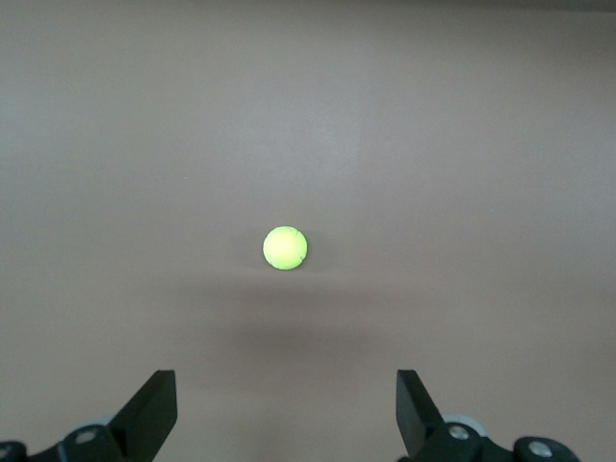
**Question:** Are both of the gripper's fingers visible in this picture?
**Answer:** Yes, a dark finger shows at each side of the bottom edge.

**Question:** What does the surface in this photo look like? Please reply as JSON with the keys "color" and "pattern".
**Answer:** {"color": "greyish beige", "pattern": "plain"}

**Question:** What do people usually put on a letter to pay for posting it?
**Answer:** A postage stamp

**Question:** Report the depth value at the surface at x=447, y=400. (in mm)
**Answer:** 622 mm

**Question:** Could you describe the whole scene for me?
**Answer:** A small, bright yellow-green ball sits near the middle of a plain greyish-beige surface. Two black gripper fingers with metal screws reach in from the bottom corners, and the rest of the surface is empty.

